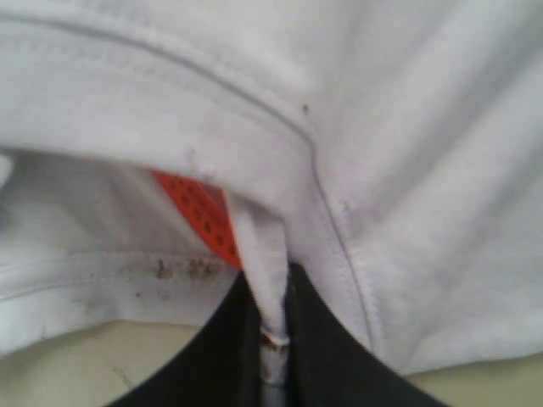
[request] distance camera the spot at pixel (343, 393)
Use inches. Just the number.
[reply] 2.4
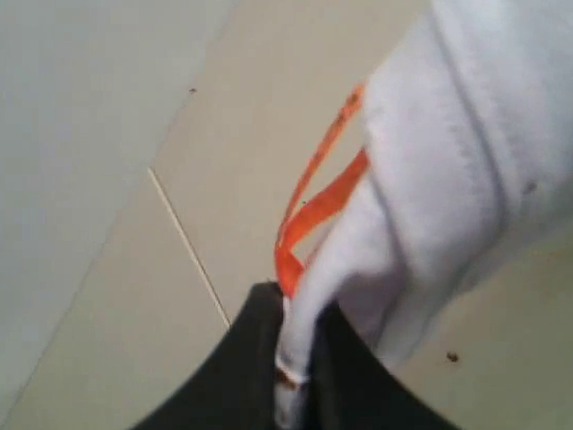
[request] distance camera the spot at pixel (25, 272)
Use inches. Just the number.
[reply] 25.5
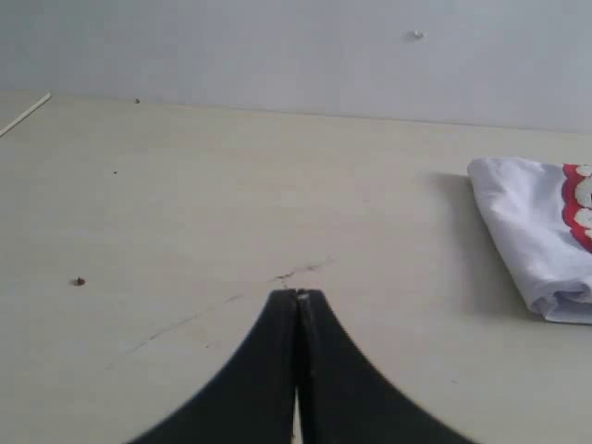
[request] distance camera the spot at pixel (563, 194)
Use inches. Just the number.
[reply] 18.9
